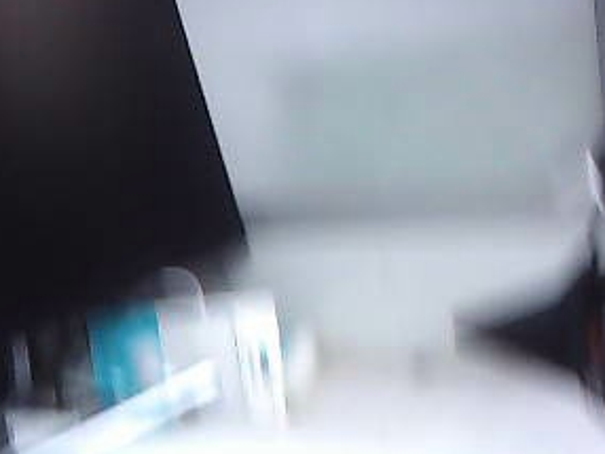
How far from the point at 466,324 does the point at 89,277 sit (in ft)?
1.230

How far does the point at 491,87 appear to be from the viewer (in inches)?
30.50

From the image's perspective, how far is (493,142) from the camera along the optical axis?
0.790 metres

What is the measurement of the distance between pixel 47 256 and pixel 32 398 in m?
0.147

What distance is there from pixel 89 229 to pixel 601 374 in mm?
461

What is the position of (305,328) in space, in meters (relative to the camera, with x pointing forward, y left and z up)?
(0.932, -0.003, -0.099)

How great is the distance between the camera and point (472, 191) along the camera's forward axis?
2.669 feet

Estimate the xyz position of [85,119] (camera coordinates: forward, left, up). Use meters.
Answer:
(0.800, 0.181, 0.090)

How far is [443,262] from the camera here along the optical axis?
2.743 feet

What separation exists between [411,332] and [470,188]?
145 mm

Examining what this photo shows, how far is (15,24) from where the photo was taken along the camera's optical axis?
29.79 inches

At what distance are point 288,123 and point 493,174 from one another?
195 millimetres

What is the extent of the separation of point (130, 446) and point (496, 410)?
0.281 metres

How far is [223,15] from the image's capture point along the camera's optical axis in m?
0.878

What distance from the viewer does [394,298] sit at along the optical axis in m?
0.872

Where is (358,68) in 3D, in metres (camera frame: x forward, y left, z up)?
(0.829, -0.047, 0.134)

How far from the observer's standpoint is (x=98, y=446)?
28.72 inches

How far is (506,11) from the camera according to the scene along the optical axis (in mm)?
746
